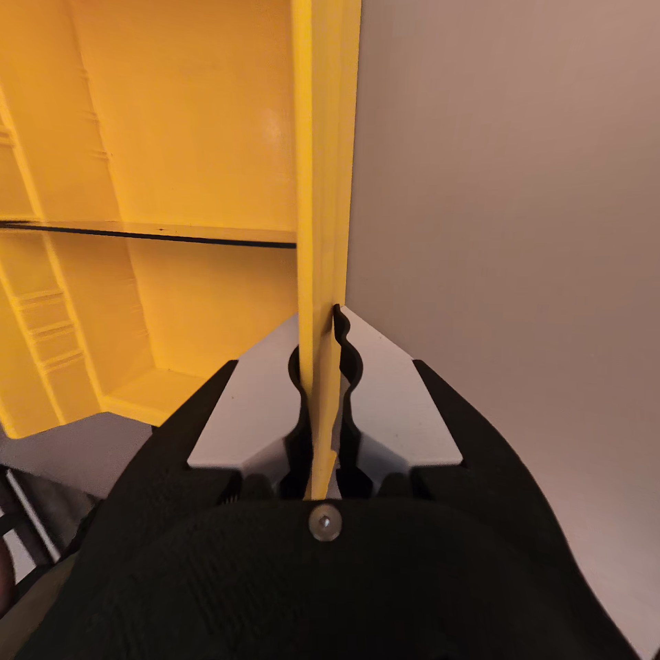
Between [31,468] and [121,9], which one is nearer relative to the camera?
[121,9]

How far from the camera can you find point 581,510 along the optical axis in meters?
0.19

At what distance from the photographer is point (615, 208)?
0.431 ft

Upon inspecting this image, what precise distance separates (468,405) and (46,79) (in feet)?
0.92

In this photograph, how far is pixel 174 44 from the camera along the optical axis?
0.521 ft

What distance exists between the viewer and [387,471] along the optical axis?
0.219ft

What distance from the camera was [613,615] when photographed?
21.2 cm

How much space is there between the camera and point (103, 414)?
0.33 meters

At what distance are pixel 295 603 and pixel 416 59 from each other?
201 millimetres

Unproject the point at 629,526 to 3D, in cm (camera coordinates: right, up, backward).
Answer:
(19.9, -13.0, -18.4)

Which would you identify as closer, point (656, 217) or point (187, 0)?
point (656, 217)

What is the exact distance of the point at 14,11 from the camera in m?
0.15

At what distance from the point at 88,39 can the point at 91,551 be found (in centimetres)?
27.1

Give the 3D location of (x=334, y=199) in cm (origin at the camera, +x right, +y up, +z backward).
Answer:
(0.2, 5.3, -11.2)

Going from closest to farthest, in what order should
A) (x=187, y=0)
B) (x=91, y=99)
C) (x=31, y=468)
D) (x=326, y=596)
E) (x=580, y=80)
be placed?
(x=326, y=596) < (x=580, y=80) < (x=187, y=0) < (x=91, y=99) < (x=31, y=468)

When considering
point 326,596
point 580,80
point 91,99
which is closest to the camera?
point 326,596

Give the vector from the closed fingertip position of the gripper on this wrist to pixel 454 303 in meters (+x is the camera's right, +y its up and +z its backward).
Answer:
(0.077, 0.005, -0.014)

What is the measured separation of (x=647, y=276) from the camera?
5.38 inches

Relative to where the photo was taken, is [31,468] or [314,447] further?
[31,468]

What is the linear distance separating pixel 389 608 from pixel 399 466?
0.03 meters

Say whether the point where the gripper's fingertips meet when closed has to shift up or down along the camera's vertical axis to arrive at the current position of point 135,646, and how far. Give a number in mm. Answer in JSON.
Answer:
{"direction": "down", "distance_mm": 55}

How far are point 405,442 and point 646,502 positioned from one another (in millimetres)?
226

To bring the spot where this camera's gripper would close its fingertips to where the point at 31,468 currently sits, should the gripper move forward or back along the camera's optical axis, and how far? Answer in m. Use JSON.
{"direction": "forward", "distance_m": 0.302}

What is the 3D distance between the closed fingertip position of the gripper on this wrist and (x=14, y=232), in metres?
0.18

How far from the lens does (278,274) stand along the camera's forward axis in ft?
0.61

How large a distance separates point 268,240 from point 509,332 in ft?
0.52

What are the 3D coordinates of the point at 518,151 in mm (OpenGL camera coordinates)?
(92, 87, -135)
